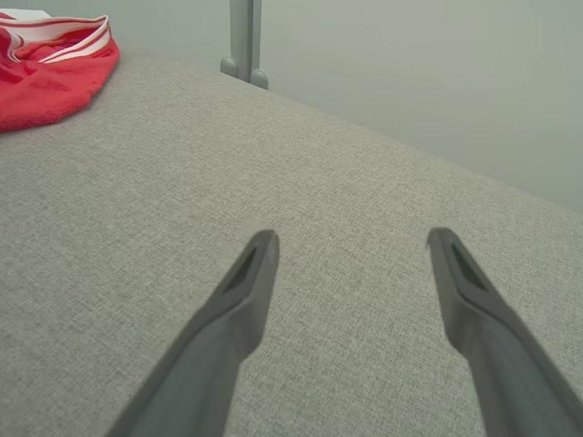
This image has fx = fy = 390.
Which lies at the greater depth: point (x=424, y=220) or the plain pale wall near (x=508, y=38)? Return JSON. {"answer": "plain pale wall near (x=508, y=38)"}
Does the gap between the lens and point (x=582, y=239) exceed 50 cm? Return JSON. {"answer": false}
Tell me the distance from the viewpoint to point (x=334, y=414). Measure in cm. Return JSON. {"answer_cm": 16.6}
dist point (x=501, y=230) to the plain pale wall near (x=508, y=38)? Measure in cm. Return JSON. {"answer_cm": 35.8}
Which is the more faraway one, point (x=313, y=121) or point (x=501, y=230)? Return JSON. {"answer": "point (x=313, y=121)"}
Point (x=582, y=317) is less than 42 cm from camera, true? Return JSON. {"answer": true}
Along the viewing direction, how far away is point (x=413, y=184)? Measure in cm. Return JSON. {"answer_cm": 29.3}
